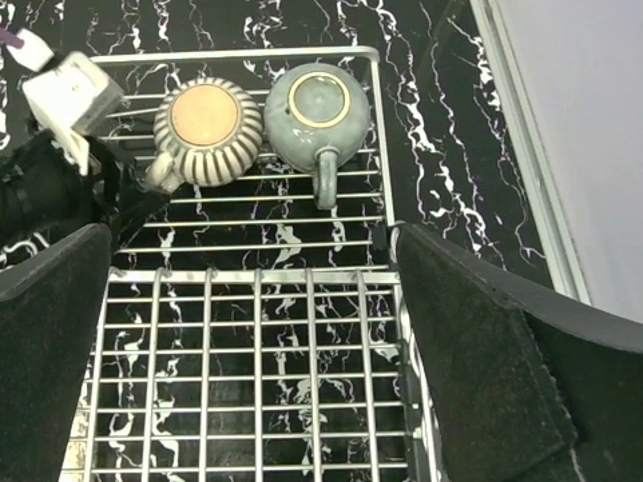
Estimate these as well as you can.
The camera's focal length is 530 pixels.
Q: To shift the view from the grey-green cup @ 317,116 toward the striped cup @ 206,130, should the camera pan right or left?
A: left
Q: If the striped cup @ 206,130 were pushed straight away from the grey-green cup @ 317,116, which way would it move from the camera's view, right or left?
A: left
